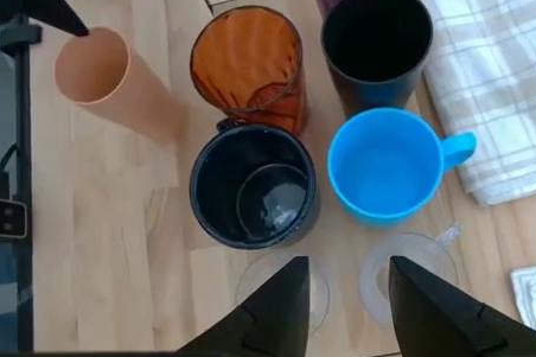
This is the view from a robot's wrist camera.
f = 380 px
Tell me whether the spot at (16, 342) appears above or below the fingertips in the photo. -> below
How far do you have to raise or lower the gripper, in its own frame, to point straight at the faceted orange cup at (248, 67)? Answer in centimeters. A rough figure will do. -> 5 centimeters up
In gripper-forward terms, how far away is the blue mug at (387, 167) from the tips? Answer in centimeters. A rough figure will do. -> 26 centimeters
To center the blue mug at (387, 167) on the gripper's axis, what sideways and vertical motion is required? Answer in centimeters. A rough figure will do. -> 6 centimeters to the right, 4 centimeters down
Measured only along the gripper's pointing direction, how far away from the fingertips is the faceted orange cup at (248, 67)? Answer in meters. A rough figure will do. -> 0.27 meters
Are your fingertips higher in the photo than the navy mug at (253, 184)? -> no
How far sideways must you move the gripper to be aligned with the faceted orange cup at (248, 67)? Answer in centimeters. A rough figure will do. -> 7 centimeters to the left
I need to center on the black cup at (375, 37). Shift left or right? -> right
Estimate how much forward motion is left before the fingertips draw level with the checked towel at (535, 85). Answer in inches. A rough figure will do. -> 12 inches
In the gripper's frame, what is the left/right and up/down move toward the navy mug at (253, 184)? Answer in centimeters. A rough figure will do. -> 8 centimeters to the left, 6 centimeters down
